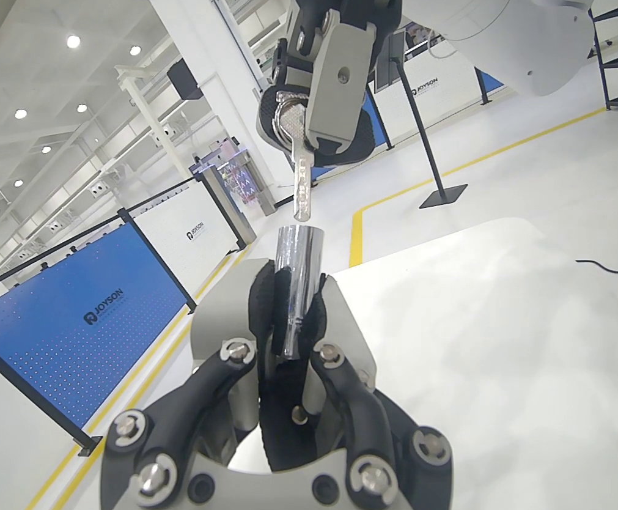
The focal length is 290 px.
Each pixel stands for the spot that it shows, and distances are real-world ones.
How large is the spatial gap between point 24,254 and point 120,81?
3.842m

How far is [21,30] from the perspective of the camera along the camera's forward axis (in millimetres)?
3449

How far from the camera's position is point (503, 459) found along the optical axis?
26.0cm

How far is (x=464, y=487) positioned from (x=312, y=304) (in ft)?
0.900

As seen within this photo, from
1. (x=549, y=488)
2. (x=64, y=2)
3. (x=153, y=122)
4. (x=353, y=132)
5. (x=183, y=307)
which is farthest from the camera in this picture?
(x=153, y=122)

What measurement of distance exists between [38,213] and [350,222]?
637.8 cm

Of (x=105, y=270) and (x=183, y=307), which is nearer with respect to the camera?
(x=105, y=270)

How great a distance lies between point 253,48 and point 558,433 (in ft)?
23.102

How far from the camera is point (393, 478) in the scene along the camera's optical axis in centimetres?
5.9

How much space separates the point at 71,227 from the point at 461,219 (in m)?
6.699

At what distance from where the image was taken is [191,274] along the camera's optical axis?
9.970 ft

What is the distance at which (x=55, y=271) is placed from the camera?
178.6cm

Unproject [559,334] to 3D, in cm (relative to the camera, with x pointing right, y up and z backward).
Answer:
(28.3, -8.9, -34.6)

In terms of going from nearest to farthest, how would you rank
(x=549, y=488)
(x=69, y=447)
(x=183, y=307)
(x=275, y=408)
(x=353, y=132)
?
(x=275, y=408) → (x=353, y=132) → (x=549, y=488) → (x=69, y=447) → (x=183, y=307)

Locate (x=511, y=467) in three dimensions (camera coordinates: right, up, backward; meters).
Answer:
(0.180, -0.186, -0.252)

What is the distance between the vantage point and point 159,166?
562.7 cm

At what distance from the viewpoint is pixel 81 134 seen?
5386mm

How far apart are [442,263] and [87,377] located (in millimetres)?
2266

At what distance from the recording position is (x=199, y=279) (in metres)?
3.149

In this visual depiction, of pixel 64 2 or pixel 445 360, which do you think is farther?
pixel 64 2

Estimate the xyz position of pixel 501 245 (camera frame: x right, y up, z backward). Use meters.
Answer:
(0.326, 0.015, -0.536)

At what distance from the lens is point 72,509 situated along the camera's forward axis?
115.3cm

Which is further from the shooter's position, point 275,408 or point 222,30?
point 222,30
